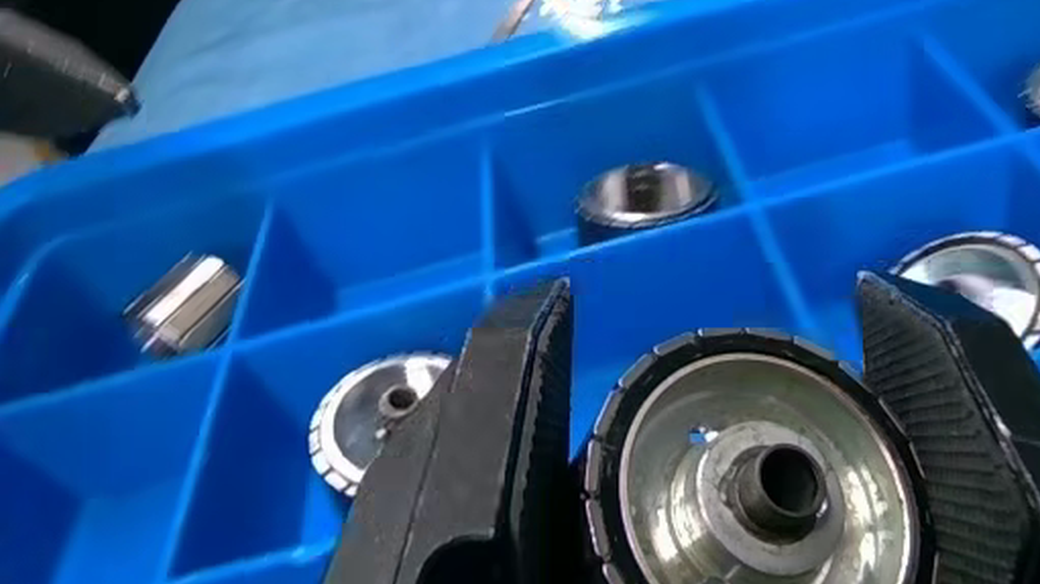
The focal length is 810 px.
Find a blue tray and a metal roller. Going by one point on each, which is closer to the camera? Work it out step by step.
Blue tray: at (845, 88), depth ≈ 19.2 cm
Metal roller: at (760, 530), depth ≈ 7.2 cm
Compare the depths: 7.2 < 19.2
Closer: metal roller
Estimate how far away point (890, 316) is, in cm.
9.0
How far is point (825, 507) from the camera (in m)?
0.074
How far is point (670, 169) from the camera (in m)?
0.188
